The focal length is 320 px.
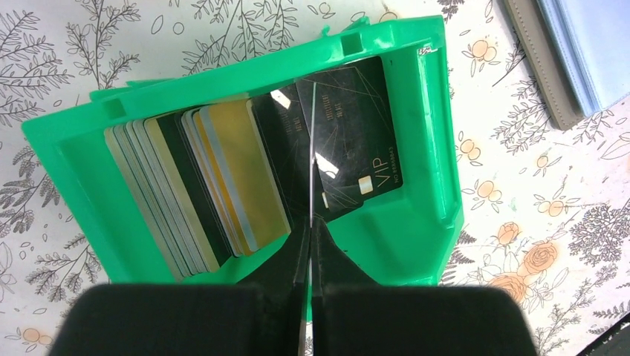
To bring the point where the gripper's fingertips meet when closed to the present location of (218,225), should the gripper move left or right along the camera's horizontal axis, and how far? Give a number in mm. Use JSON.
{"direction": "left", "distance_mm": 52}

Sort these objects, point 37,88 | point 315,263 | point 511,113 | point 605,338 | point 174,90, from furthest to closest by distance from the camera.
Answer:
point 605,338, point 511,113, point 37,88, point 174,90, point 315,263

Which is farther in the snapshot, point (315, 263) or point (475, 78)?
point (475, 78)

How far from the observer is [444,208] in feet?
0.568

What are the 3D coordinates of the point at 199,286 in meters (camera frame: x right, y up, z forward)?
(-0.012, -0.011, 0.033)

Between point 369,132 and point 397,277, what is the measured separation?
83 millimetres

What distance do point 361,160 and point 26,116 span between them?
199 millimetres

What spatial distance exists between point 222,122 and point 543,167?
0.218 metres

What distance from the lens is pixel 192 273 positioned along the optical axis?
16.8 cm

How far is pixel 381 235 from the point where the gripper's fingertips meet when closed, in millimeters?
52

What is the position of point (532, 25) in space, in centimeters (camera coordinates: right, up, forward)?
(12.9, 9.3, 18.9)

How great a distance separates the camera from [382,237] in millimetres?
179

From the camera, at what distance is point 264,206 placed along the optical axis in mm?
183

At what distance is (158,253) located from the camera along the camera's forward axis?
16.0cm

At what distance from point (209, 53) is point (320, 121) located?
0.246 ft

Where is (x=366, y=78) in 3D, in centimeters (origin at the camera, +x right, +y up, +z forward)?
(2.8, 5.7, 17.6)

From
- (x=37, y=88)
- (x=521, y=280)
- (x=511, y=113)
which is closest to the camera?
(x=37, y=88)

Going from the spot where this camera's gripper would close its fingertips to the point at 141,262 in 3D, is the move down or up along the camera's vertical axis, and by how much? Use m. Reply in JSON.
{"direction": "down", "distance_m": 0.020}

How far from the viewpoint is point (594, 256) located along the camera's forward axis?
254 mm

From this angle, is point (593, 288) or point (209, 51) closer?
point (209, 51)

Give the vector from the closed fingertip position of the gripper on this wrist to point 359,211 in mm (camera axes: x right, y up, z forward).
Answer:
(30, -1, 58)

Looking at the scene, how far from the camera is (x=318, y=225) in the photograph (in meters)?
0.129

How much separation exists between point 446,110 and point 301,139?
77 millimetres

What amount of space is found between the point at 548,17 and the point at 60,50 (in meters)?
0.275

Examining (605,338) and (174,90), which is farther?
(605,338)

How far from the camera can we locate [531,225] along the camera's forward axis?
23.9cm

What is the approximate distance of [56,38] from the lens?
0.568 ft
